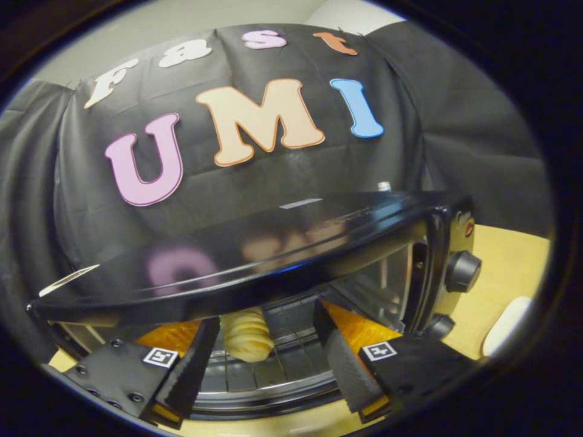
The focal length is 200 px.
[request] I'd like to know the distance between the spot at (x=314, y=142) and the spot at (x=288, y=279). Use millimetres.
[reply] 600
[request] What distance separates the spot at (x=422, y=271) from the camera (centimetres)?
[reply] 11.1
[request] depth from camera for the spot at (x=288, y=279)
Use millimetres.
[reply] 75
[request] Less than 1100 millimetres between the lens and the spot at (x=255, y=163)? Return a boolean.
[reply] True
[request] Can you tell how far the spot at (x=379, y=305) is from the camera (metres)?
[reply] 0.161
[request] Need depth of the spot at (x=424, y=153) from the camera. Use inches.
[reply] 29.3
